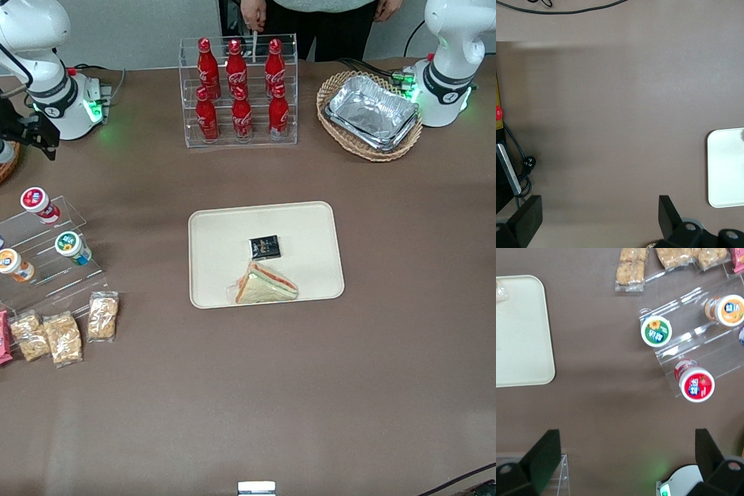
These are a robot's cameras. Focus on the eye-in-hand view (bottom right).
Q: I'm curious how wide the green gum @ (656,330) is. Answer in mm.
A: Somewhere near 56 mm.
